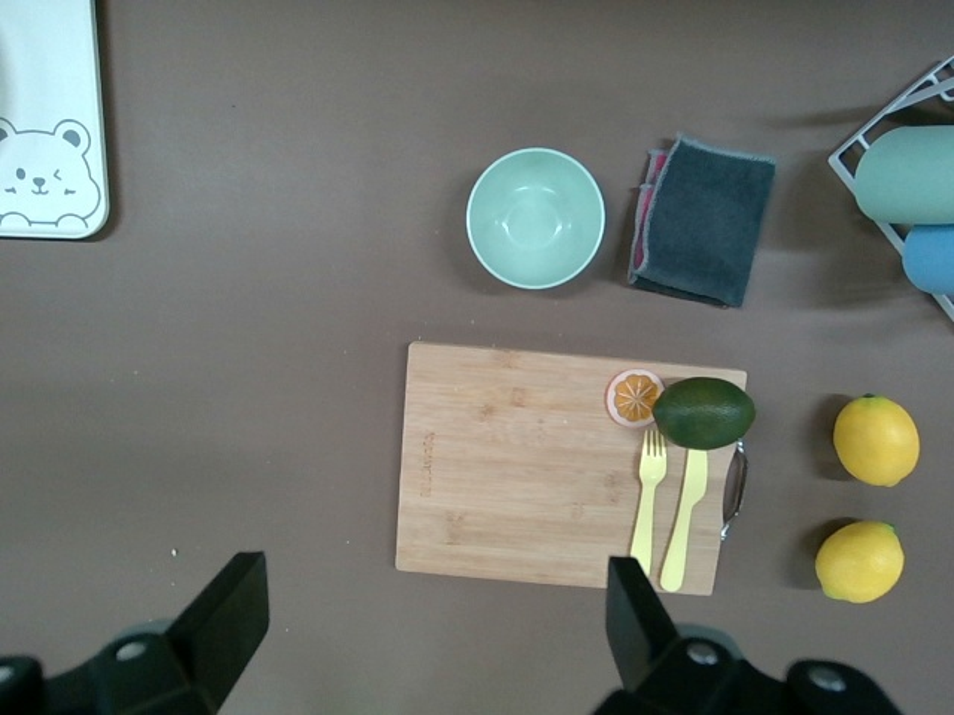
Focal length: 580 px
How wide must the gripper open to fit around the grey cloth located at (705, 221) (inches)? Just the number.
4.6

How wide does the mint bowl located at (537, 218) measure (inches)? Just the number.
4.8

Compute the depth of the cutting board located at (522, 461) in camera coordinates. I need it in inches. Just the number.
22.6

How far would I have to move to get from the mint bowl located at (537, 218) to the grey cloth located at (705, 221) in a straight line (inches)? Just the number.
6.1

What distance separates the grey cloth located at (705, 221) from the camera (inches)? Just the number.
20.9

